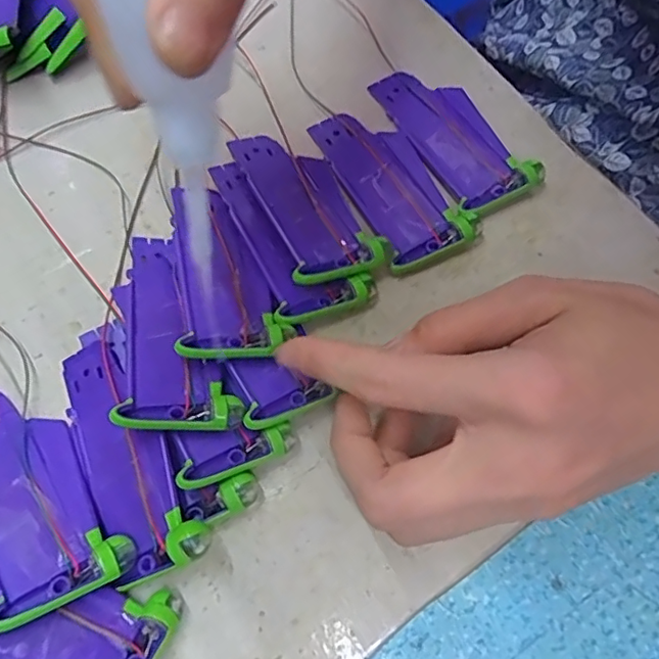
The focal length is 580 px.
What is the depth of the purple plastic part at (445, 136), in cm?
27.2
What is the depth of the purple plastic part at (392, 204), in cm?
26.0
